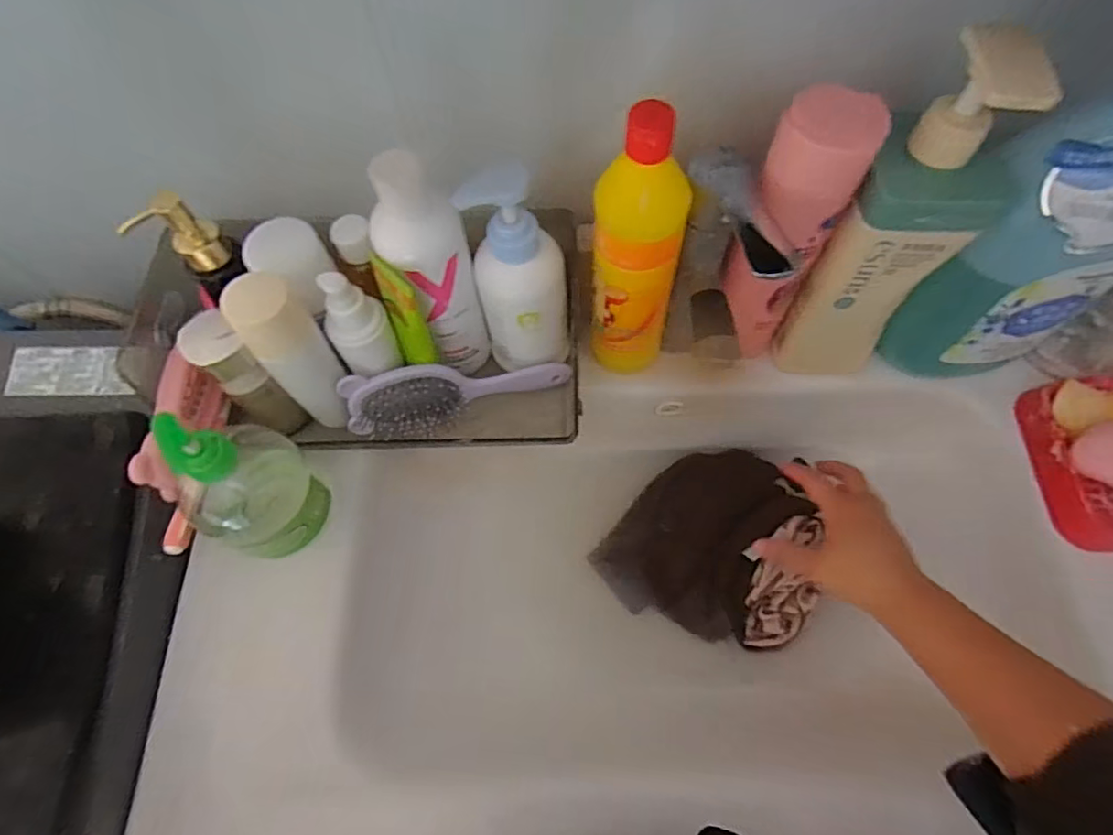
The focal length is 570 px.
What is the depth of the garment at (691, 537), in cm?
52.8
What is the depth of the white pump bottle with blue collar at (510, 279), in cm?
44.1
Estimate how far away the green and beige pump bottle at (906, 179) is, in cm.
39.9
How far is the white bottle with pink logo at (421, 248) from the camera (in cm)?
42.4
